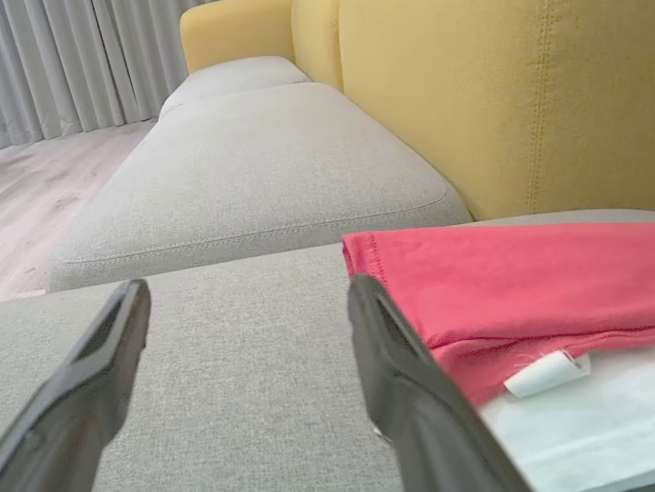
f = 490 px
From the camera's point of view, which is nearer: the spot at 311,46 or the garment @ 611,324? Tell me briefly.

The garment @ 611,324 is in front.

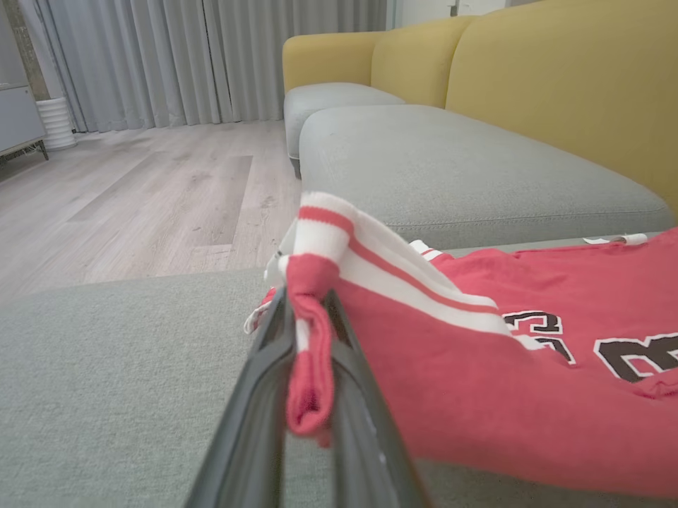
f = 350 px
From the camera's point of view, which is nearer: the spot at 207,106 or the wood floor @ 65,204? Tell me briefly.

The wood floor @ 65,204 is in front.

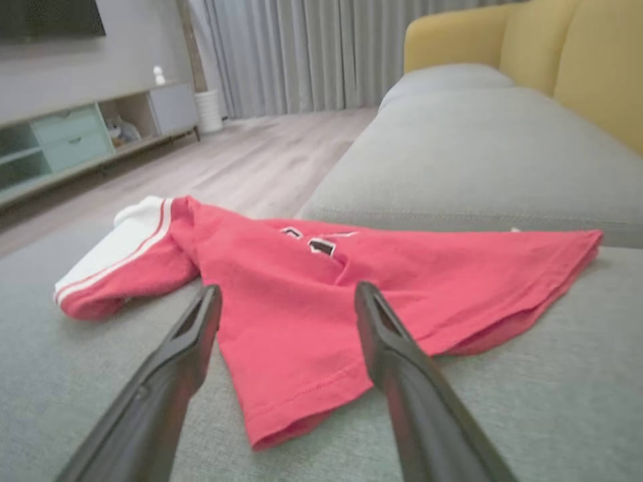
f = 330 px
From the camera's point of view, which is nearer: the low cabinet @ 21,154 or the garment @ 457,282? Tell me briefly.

The garment is in front.

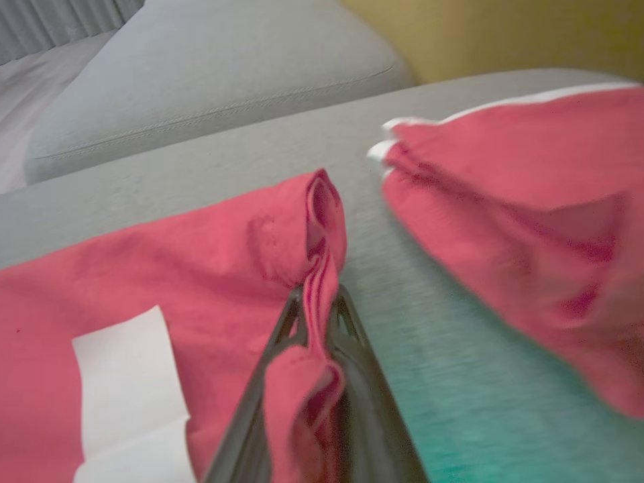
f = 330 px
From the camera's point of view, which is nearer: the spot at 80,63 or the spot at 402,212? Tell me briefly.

The spot at 402,212 is in front.

